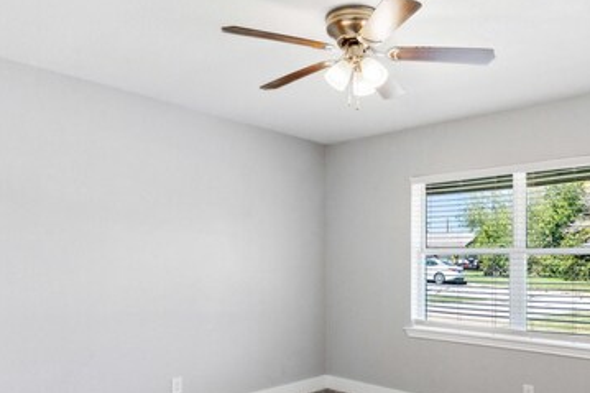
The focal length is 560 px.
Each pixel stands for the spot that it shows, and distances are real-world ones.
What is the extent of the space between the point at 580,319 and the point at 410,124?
197 centimetres

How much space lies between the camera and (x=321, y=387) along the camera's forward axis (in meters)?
5.00

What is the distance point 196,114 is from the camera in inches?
171

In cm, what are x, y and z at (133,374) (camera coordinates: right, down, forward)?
(-108, 121, 385)

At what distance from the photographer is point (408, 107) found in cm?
400

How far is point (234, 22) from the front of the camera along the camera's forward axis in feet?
9.14

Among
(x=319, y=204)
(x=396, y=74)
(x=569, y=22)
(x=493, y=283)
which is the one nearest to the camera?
(x=569, y=22)

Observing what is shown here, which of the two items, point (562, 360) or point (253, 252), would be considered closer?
point (562, 360)

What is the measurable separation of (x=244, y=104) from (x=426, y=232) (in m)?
1.78

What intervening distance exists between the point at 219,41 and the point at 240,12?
381mm

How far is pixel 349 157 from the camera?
5.09 metres

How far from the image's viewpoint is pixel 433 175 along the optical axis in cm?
440

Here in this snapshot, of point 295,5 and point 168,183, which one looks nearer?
point 295,5

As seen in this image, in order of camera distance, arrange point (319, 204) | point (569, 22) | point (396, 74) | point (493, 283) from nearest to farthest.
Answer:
point (569, 22), point (396, 74), point (493, 283), point (319, 204)

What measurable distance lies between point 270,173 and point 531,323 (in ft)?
7.95

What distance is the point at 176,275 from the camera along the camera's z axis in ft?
13.5

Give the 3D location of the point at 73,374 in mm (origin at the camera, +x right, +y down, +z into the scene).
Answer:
(-1368, 1115, 3572)

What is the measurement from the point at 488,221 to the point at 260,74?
1.99 m

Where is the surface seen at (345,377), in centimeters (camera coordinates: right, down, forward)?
(46, 164, 490)

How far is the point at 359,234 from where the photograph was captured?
16.1ft

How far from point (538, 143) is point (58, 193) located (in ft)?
10.3

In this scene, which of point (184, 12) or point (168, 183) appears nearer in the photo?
point (184, 12)

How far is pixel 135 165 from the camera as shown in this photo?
13.1 ft
